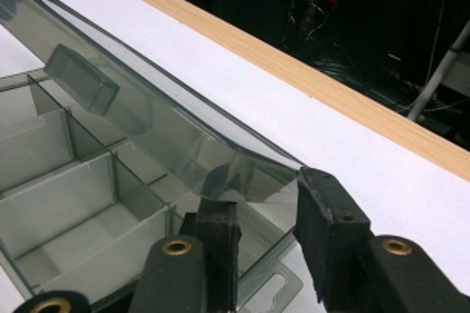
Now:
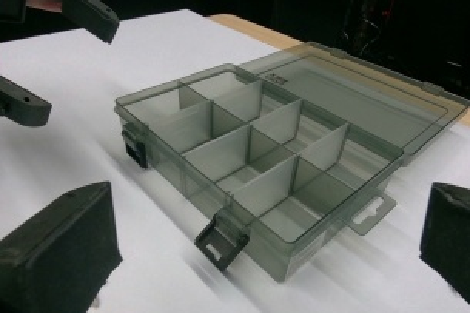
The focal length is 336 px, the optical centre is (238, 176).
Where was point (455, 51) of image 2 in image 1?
[396, 45]
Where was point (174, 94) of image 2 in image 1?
[25, 92]
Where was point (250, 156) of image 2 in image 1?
[120, 189]
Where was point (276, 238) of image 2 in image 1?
out of view
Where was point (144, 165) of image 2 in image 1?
out of view
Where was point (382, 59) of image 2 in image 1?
[328, 47]
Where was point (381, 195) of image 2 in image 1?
[282, 271]
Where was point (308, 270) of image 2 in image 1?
out of view
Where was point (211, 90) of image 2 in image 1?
hidden
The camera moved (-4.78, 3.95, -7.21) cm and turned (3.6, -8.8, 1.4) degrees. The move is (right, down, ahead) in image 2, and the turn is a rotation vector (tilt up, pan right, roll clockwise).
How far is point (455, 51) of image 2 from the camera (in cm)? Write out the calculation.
In image 1: (396, 45)
Lens distortion: small
Corrected for the turn = (396, 45) rotated by (-3.6, 8.8, -1.4) degrees = (456, 54)
Shift in y = 54 - 51 = 3 px, too small to triangulate
Estimated depth ≈ 159.5 cm
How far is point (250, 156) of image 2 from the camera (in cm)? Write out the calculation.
In image 1: (120, 189)
Lens distortion: small
Corrected for the turn = (120, 189) rotated by (-3.6, 8.8, -1.4) degrees = (176, 211)
Shift in x = 176 - 250 = -74 px
Pixels from centre = 176 - 238 = -62 px
Depth = (focal length · move right - pixels from centre · move ahead) / shift = (336 · (-4.78) - (-62) · (-7.21)) / (-74) = (-1606.08 - 447.02) / (-74) = -2053.1 / (-74) = 27.7 cm
